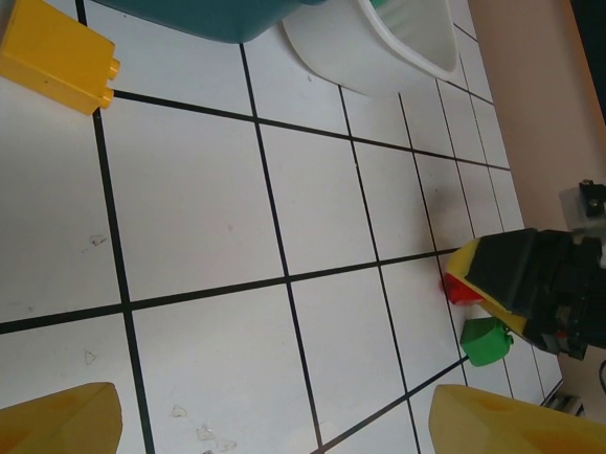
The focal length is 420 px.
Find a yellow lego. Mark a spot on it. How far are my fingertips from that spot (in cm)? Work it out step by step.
Where the fingertips would meet: at (275, 404), depth ≈ 9.4 cm
Yellow lego: at (51, 54), depth ≈ 16.2 cm
Ahead = object depth - fingertip depth = 16.2 - 9.4 = 6.8 cm
Right of the fingertips ≈ -8.7 cm
Down from the fingertips ≈ -11.3 cm
Total distance = sqrt(ahead^2 + right^2 + down^2) = sqrt(6.8^2 + (-8.7)^2 + (-11.3)^2) = 15.8 cm
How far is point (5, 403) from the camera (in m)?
0.142
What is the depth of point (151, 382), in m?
0.178
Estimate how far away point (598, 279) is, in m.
0.283
